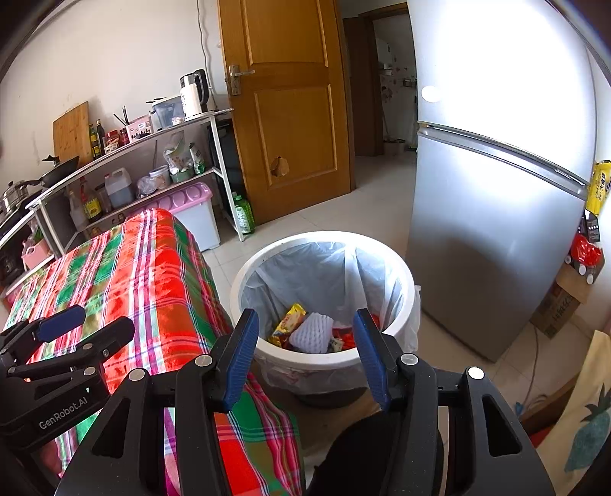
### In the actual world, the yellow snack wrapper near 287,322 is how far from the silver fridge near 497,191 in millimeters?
513 mm

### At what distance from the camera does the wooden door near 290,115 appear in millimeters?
1168 mm

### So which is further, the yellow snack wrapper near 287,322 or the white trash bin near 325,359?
the yellow snack wrapper

